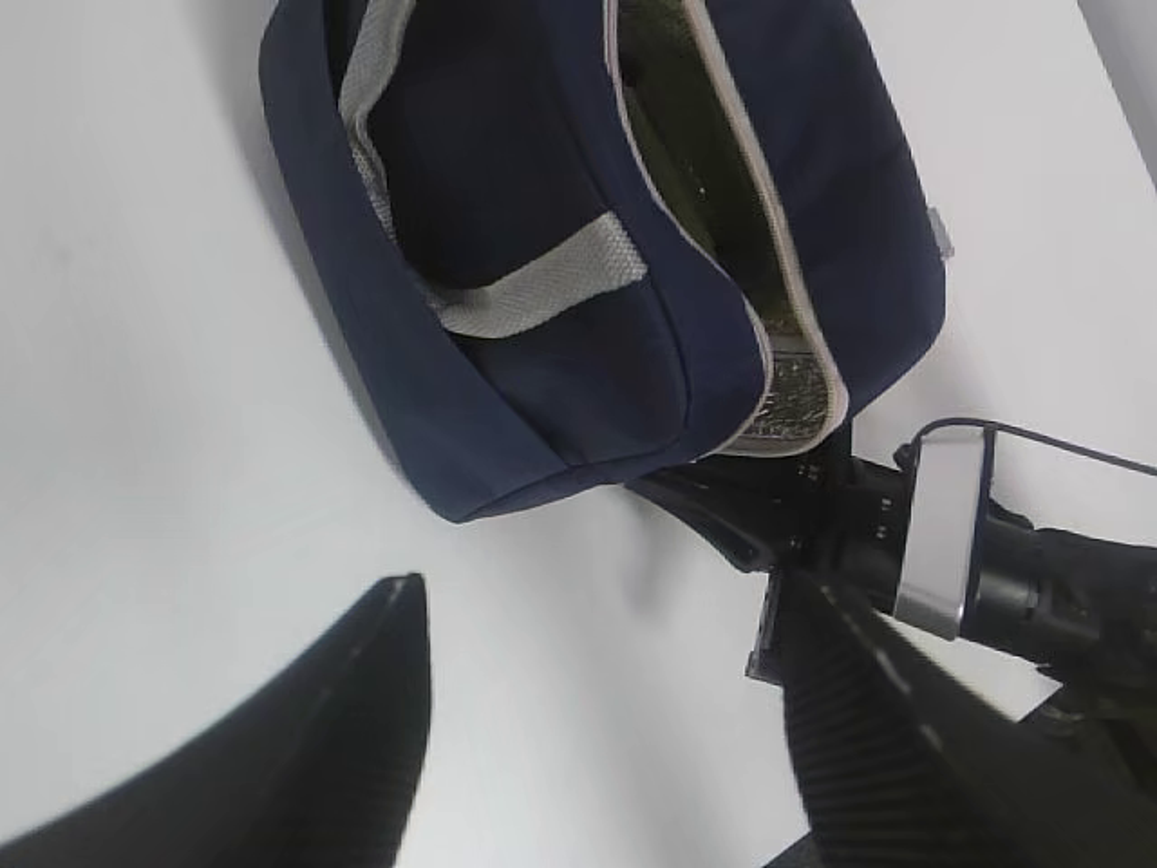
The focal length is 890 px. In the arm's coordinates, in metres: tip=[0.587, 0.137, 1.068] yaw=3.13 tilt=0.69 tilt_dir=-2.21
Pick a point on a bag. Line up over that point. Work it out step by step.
Bag: pixel (620, 235)
Going straight down, the gripper lands at: (281, 593)
Offset right in the image ~ 0.053 m
Offset up in the image ~ 0.102 m
Image right, in the arm's axes = (cos(yaw), sin(yaw)) = (cos(3.13), sin(3.13)) = (-1.000, 0.012)
Image up, in the arm's axes = (-sin(yaw), cos(yaw)) = (-0.012, -1.000)
Move = offset right * image right + offset up * image up = 0.053 * (-1.000, 0.012) + 0.102 * (-0.012, -1.000) = (-0.054, -0.101) m
Target = tip + move = (0.587, 0.137) + (-0.054, -0.101) = (0.533, 0.036) m
Distance to move = sqrt((-0.054)**2 + (-0.101)**2) = 0.115 m
Lined up to begin with (within 0.02 m)? 0.115 >= 0.02, so no
